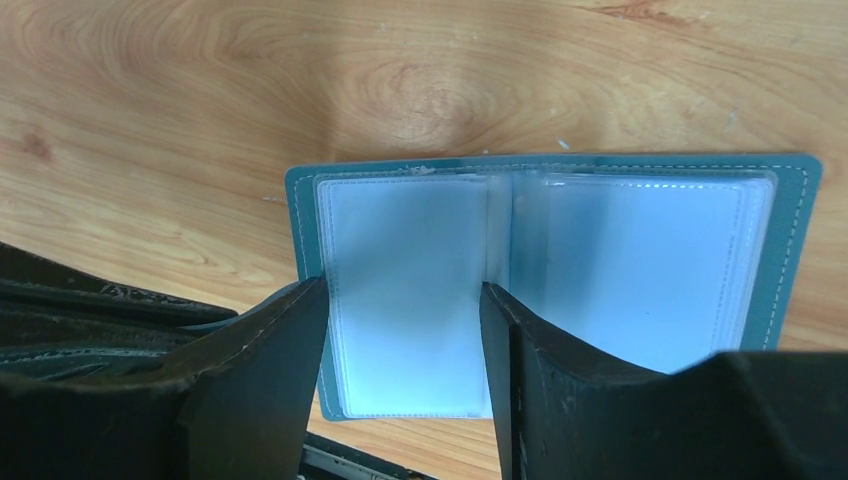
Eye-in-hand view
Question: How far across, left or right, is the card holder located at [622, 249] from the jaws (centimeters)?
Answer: 6.9 centimeters right to line up with the card holder located at [622, 249].

